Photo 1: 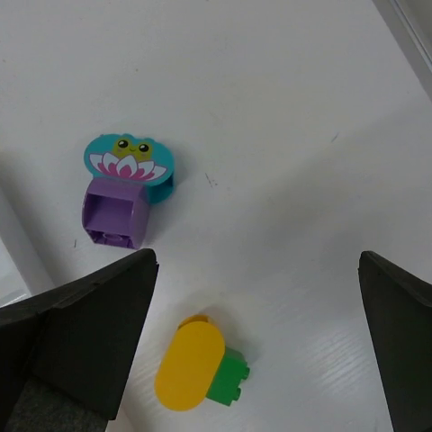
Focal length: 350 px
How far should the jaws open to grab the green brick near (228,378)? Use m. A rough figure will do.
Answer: 0.02
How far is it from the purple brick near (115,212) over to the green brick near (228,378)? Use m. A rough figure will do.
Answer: 0.14
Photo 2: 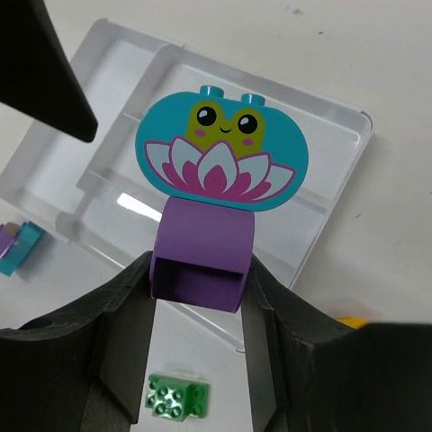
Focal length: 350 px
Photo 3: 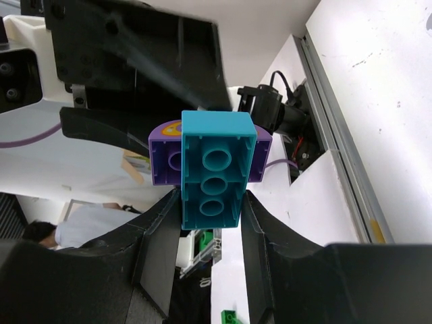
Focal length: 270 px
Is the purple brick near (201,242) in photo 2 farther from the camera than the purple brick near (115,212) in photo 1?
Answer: no
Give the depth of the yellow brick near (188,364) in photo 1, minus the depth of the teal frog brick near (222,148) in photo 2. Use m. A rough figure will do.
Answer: 0.12
